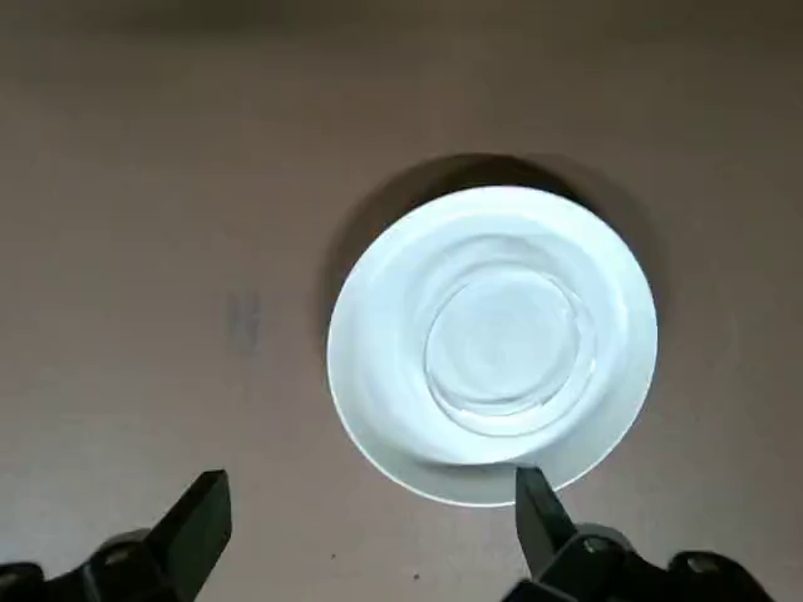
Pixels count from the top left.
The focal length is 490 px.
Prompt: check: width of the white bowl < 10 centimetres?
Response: no

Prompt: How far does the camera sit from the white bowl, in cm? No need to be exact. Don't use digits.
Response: twenty-eight centimetres

